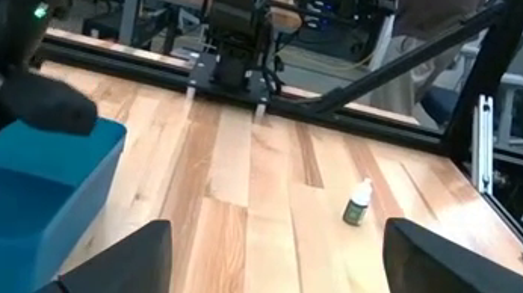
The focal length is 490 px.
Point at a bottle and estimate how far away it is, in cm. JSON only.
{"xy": [357, 207], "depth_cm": 48.9}
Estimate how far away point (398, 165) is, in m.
0.68
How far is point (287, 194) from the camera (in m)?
0.53
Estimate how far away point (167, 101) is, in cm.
68.9
